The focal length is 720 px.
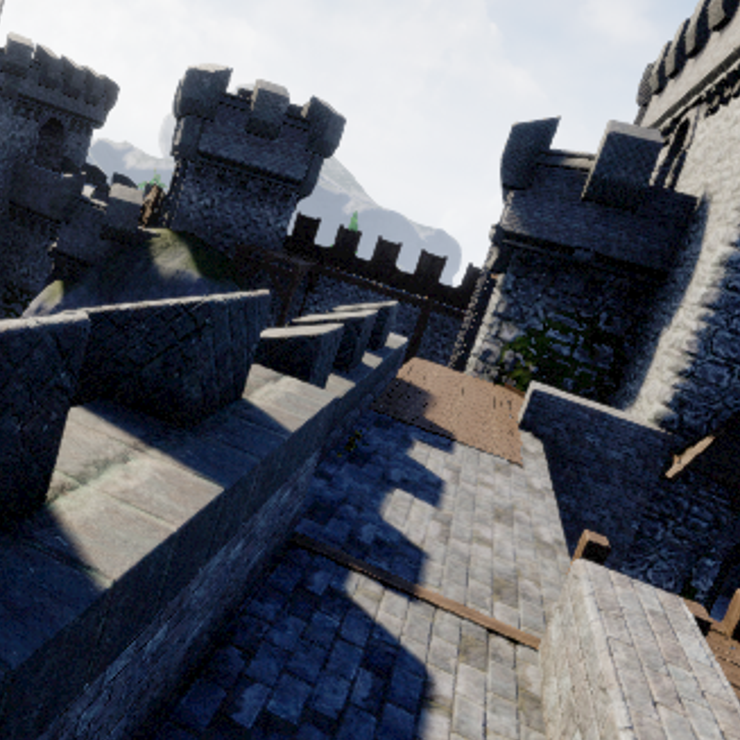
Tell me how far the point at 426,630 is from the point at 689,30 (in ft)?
83.1

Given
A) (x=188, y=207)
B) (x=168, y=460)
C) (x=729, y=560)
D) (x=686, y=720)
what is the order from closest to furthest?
(x=168, y=460) → (x=686, y=720) → (x=729, y=560) → (x=188, y=207)

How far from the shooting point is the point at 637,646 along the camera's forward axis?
6.08 meters

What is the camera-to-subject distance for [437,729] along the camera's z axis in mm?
5891

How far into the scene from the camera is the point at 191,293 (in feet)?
90.3

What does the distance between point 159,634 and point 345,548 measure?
4326 mm

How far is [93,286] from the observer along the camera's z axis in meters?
28.1

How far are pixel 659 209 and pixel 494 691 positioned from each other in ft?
55.4

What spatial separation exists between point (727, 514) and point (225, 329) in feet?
49.0

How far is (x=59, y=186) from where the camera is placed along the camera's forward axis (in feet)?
95.7

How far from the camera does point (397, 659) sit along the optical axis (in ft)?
21.6

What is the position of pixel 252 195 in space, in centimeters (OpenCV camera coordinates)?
(-521, -762, 3059)

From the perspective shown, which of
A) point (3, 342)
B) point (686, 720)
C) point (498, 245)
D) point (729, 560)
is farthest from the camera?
point (498, 245)

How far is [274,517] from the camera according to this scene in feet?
21.3

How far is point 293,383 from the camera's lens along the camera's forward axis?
7501 mm

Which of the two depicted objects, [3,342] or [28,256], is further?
[28,256]

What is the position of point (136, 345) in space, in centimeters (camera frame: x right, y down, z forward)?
(-172, -19, 510)

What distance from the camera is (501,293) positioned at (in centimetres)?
2377

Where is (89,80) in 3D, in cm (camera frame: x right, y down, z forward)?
(-1865, -1931, 4449)

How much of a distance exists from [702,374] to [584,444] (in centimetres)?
279

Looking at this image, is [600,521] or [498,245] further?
[498,245]

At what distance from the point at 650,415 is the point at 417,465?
7.74 meters

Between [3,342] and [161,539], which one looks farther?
[161,539]
